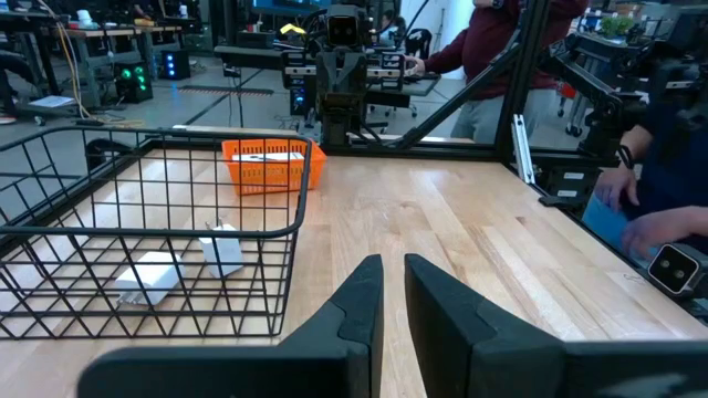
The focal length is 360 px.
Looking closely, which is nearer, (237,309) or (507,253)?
(237,309)

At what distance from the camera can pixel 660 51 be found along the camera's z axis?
670 millimetres

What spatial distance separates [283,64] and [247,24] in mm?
1021

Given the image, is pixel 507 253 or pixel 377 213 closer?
pixel 507 253

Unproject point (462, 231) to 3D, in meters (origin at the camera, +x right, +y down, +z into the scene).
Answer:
(0.147, 0.040, 0.496)

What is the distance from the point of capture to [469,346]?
5.9 centimetres

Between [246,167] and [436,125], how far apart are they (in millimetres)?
401

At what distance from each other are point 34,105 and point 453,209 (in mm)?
4319

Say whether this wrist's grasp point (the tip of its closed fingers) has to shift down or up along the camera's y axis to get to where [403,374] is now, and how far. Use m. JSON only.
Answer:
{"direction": "down", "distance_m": 0.118}

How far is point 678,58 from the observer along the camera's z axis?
0.64 m

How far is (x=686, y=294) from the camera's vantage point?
37.9 cm

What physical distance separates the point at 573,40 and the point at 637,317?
2.508ft

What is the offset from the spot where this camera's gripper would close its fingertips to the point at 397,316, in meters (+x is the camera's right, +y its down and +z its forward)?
(0.029, 0.090, 0.232)

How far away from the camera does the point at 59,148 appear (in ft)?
8.77

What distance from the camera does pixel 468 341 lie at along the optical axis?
0.06 metres

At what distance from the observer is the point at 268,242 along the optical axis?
439 mm

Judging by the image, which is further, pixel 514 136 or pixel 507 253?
pixel 514 136

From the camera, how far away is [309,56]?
0.54 m

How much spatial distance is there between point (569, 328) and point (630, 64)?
2.123 ft

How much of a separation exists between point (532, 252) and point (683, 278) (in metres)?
0.15

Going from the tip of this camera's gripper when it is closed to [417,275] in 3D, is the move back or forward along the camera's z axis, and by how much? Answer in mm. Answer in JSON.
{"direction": "back", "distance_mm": 21}

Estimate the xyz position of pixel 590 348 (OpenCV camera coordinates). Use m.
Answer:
(0.023, 0.014, 0.035)

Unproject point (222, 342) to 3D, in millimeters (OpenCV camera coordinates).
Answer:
(-113, 117, 300)

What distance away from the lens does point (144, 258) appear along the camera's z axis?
1.174ft

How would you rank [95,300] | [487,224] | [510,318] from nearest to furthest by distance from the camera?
[510,318], [95,300], [487,224]

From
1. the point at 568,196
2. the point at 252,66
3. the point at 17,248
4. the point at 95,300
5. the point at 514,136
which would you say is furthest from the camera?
the point at 252,66

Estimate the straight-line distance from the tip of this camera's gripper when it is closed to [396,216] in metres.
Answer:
0.42
